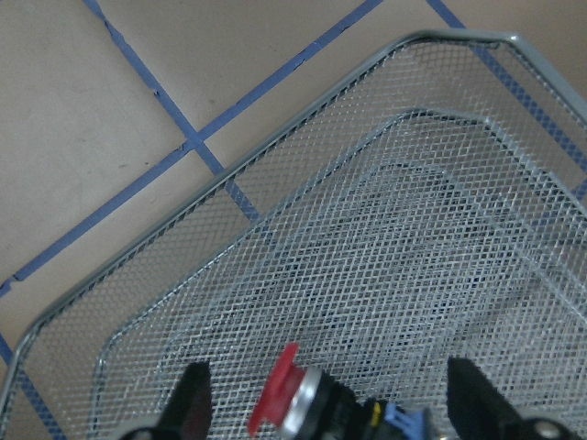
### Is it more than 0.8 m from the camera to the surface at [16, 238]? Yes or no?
No

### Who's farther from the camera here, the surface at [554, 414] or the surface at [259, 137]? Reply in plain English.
The surface at [259, 137] is the farther one.

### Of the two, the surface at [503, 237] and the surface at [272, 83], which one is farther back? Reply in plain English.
I think the surface at [272, 83].

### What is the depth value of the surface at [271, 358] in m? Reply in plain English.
I'd say 0.322 m.

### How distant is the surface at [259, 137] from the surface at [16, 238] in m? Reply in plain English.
Approximately 0.229 m.

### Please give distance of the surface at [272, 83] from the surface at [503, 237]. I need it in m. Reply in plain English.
About 0.224 m.

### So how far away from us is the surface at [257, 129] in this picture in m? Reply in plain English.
The depth is 0.364 m.

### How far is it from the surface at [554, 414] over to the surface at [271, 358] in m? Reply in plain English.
About 0.201 m, straight-line.

